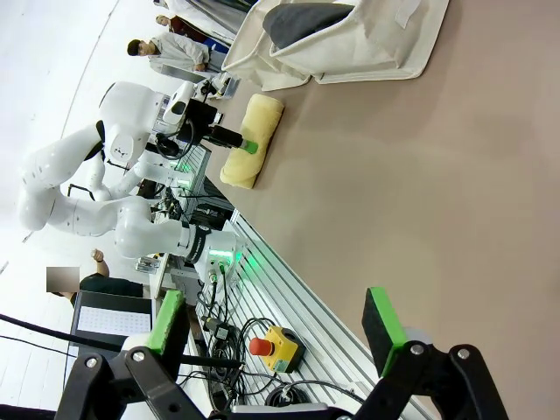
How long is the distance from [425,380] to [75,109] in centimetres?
536.7

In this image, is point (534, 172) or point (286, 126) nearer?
point (534, 172)

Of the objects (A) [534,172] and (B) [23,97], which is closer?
(A) [534,172]

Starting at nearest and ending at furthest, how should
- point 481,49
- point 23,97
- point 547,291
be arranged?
point 547,291 < point 481,49 < point 23,97

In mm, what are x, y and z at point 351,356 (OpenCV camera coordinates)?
(126, 250, 524)

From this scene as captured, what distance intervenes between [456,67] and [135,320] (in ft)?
4.299

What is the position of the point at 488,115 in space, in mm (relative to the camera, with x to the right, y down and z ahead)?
(213, -105, 266)

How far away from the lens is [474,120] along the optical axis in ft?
0.918

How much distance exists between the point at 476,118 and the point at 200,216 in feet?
6.561

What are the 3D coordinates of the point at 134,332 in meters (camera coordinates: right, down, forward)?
(-0.574, 0.450, 1.101)

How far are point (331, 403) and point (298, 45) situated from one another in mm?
608

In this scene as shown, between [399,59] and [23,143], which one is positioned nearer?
[399,59]

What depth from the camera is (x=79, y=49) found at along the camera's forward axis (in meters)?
3.785

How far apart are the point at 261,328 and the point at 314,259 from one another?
0.418 metres

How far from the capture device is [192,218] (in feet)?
6.779

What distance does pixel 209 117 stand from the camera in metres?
0.635

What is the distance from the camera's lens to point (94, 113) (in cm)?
418.3

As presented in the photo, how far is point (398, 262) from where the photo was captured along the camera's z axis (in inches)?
12.91

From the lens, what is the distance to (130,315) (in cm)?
117.1

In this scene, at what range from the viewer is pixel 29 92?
352.9 centimetres

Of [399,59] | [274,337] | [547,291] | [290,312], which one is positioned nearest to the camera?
[547,291]

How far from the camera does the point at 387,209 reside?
14.25 inches

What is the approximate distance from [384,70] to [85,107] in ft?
16.735
